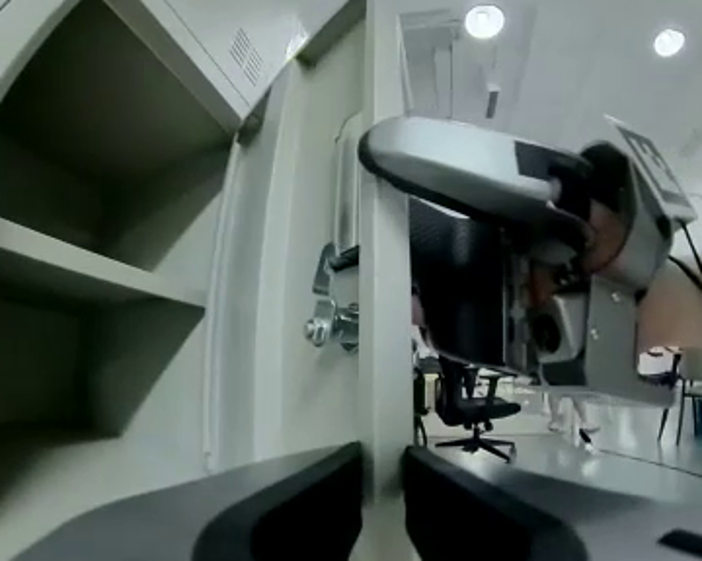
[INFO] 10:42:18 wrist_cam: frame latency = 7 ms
> Is the surface at (459, 193) at less than 20 centimetres from the camera? Return JSON.
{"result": true}
> distance camera the surface at (626, 224)
In cm, please. Return JSON.
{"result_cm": 9.7}
> How far is the door at (381, 297) from where the picture was taken in cm? Return JSON.
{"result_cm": 11.4}
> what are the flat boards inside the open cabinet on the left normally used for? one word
storage
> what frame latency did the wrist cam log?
The wrist cam logged a frame latency of 7 ms.
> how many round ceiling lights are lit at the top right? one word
two
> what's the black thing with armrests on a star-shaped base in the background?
an office chair
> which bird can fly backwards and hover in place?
the hummingbird
